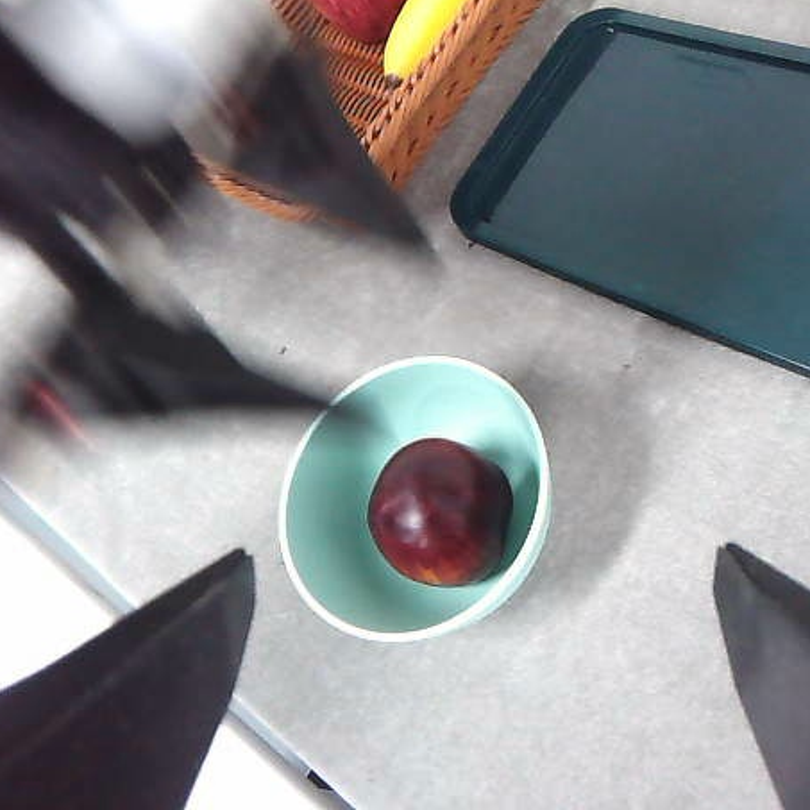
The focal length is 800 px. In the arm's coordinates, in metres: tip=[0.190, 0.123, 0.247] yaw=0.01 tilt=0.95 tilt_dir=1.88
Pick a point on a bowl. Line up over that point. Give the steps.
Bowl: pixel (328, 524)
Spot straight below the gripper: (703, 735)
Offset right in the image ≈ -0.158 m
Offset up in the image ≈ 0.093 m
Image right, in the arm's axes = (cos(yaw), sin(yaw)) = (cos(0.01), sin(0.01)) = (1.000, 0.010)
Image up, in the arm's axes = (-sin(yaw), cos(yaw)) = (-0.010, 1.000)
Move = offset right × image right + offset up × image up = -0.158 × (1.000, 0.010) + 0.093 × (-0.010, 1.000) = (-0.159, 0.091) m
Target = tip + move = (0.190, 0.123) + (-0.159, 0.091) = (0.031, 0.214) m
Distance to move = √((-0.159)² + 0.091²) = 0.183 m
Lined up to begin with (within 0.02 m)? 0.183 ≥ 0.02, so no
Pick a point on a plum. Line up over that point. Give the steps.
Plum: pixel (440, 512)
Spot straight below the gripper: (703, 735)
Offset right in the image ≈ -0.085 m
Offset up in the image ≈ 0.078 m
Image right, in the arm's axes = (cos(yaw), sin(yaw)) = (cos(0.01), sin(0.01)) = (1.000, 0.010)
Image up, in the arm's axes = (-sin(yaw), cos(yaw)) = (-0.010, 1.000)
Move = offset right × image right + offset up × image up = -0.085 × (1.000, 0.010) + 0.078 × (-0.010, 1.000) = (-0.086, 0.077) m
Target = tip + move = (0.190, 0.123) + (-0.086, 0.077) = (0.104, 0.200) m
Distance to move = √((-0.086)² + 0.077²) = 0.115 m
Lined up to begin with (within 0.02 m)? 0.115 ≥ 0.02, so no
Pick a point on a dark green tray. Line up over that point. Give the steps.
Dark green tray: pixel (757, 202)
Spot straight below the gripper: (703, 735)
Offset right in the image ≈ 0.056 m
Offset up in the image ≈ 0.230 m
Image right, in the arm's axes = (cos(yaw), sin(yaw)) = (cos(0.01), sin(0.01)) = (1.000, 0.010)
Image up, in the arm's axes = (-sin(yaw), cos(yaw)) = (-0.010, 1.000)
Move = offset right × image right + offset up × image up = 0.056 × (1.000, 0.010) + 0.230 × (-0.010, 1.000) = (0.054, 0.231) m
Target = tip + move = (0.190, 0.123) + (0.054, 0.231) = (0.244, 0.354) m
Distance to move = √(0.054² + 0.231²) = 0.237 m
Lined up to begin with (within 0.02 m)? 0.237 ≥ 0.02, so no
